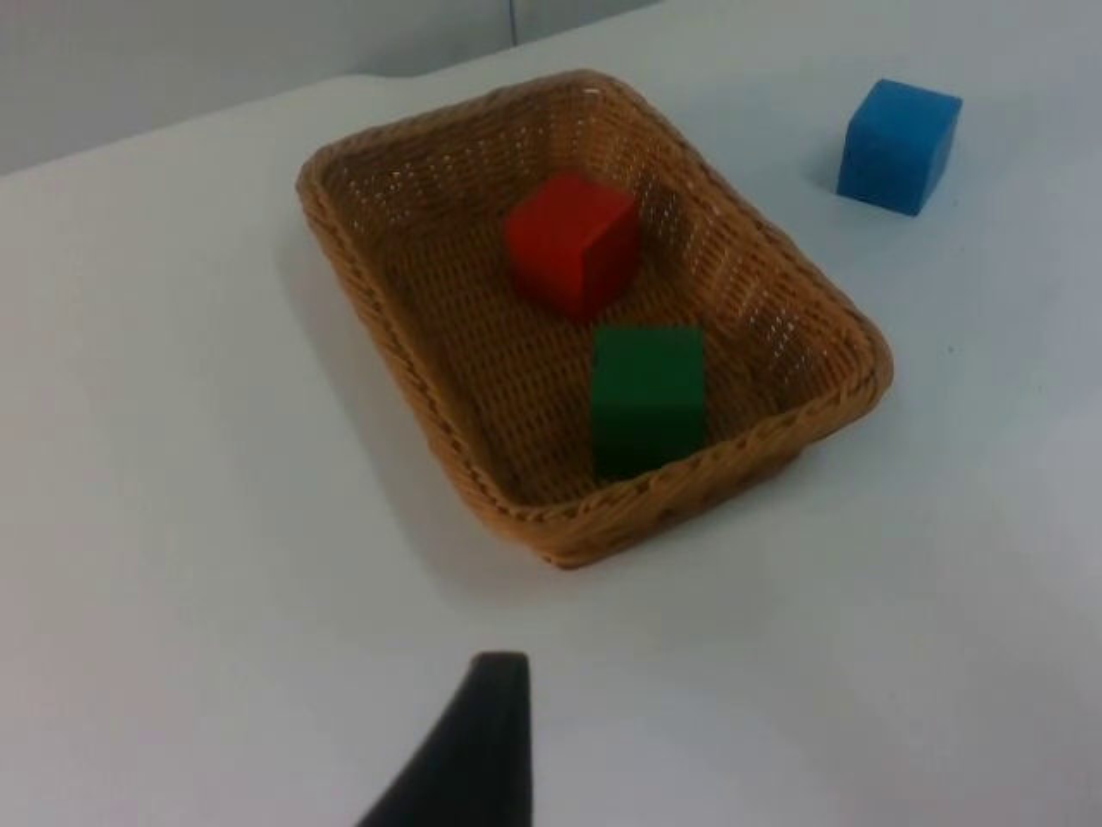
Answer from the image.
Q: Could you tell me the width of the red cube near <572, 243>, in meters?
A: I'd put it at 0.075m.
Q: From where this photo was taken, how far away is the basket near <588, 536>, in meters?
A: Looks like 0.411m.
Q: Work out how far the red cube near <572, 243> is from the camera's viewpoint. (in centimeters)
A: Roughly 51.5cm from the viewpoint.
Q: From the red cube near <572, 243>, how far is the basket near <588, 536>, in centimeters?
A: 16.9cm or so.
